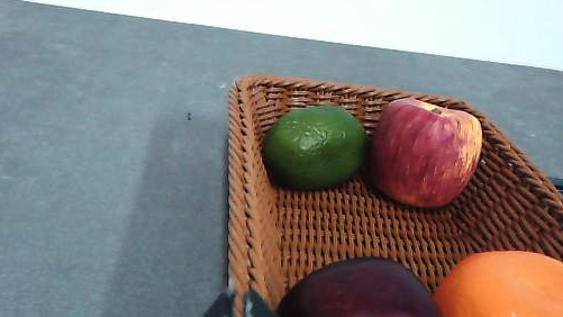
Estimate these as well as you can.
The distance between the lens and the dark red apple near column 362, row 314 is 19.5 centimeters.
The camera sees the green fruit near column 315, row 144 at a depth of 33.4 centimeters.
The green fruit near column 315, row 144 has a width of 7.3 centimeters.
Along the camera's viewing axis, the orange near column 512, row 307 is 21.0 centimeters out.
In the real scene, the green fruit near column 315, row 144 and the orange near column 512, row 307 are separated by 15.9 centimeters, point to point.
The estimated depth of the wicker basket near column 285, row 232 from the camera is 32.3 centimeters.
